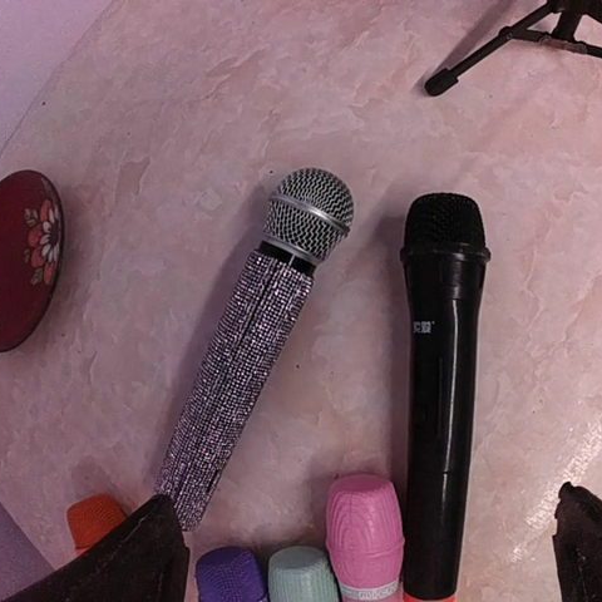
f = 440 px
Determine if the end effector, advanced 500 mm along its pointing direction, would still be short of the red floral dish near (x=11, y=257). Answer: No.
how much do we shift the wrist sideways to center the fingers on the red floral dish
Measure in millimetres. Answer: Left: 311 mm.
